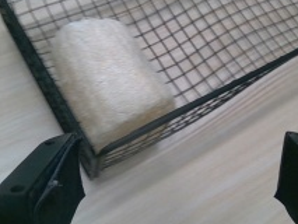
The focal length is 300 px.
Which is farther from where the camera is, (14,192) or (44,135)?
(44,135)

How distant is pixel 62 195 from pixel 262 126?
219 mm

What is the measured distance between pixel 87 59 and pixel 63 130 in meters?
0.067

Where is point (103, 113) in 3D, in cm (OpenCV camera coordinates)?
(-2.6, 0.1, 16.9)

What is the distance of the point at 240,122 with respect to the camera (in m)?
0.261

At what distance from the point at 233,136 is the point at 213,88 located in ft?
0.148

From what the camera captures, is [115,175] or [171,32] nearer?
[115,175]

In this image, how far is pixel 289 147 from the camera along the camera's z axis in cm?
9.3

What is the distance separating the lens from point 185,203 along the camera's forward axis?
0.226 meters

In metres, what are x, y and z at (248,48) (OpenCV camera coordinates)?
(0.095, -0.060, 0.293)

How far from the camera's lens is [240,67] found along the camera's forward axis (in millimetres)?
282

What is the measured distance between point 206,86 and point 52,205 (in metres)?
0.211

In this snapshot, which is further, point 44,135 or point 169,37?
point 169,37

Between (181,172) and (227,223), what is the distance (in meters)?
0.052

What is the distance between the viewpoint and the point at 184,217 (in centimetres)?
22.2

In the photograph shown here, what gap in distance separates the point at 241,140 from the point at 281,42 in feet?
0.385

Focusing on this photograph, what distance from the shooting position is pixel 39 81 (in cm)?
23.2

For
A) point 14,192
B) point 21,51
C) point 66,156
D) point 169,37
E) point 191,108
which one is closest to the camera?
point 14,192

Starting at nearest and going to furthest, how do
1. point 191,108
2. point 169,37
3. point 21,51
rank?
1. point 191,108
2. point 21,51
3. point 169,37

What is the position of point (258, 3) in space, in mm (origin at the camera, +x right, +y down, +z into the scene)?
(112, -110, 317)

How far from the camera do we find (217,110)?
26.1 centimetres

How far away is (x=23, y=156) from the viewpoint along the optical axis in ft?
0.706

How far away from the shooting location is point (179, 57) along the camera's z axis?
0.273 metres
